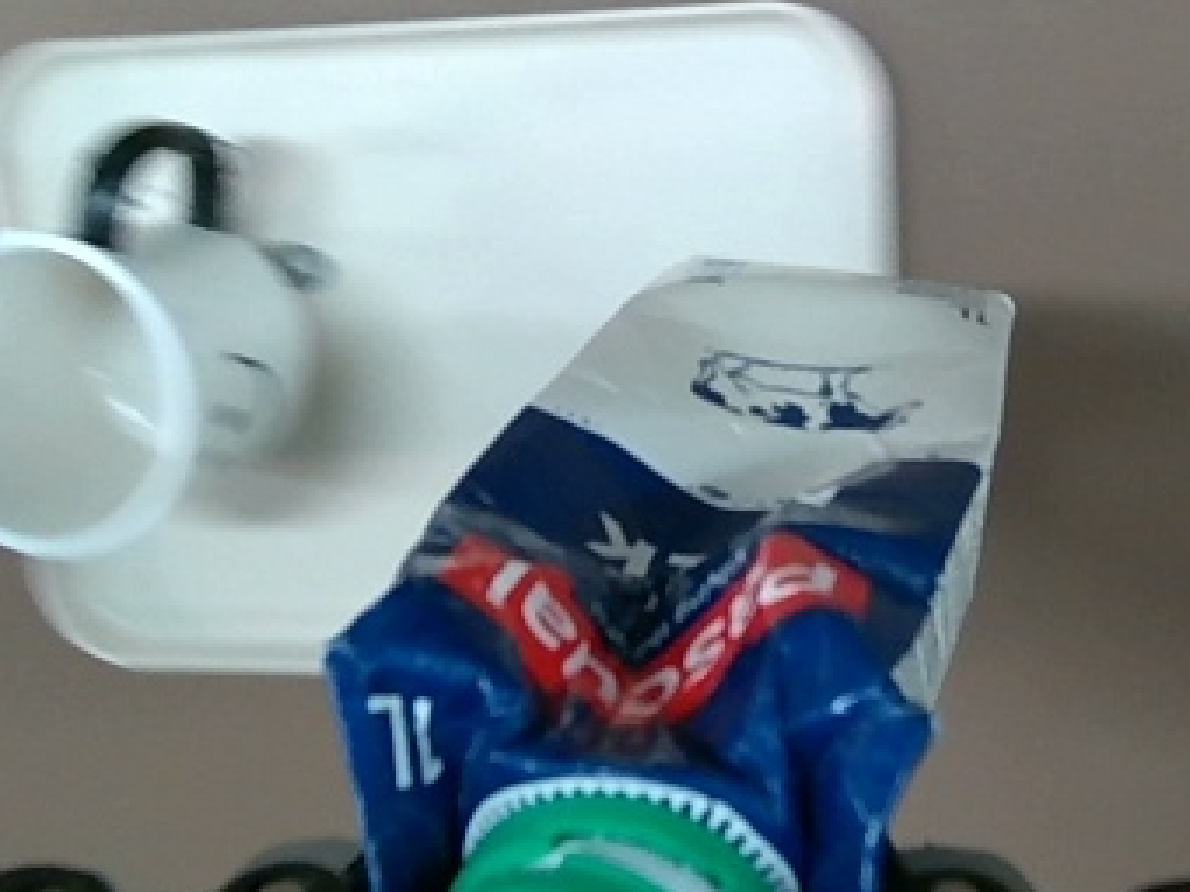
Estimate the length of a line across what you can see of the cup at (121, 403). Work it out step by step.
Real span ≈ 8.9 cm
Endpoints: (13, 228), (180, 499)
Span in the image = √((180 - 13)² + (499 - 228)²) = 318 px
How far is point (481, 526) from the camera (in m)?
0.135
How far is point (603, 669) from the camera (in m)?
0.117
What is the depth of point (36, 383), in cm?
42.6
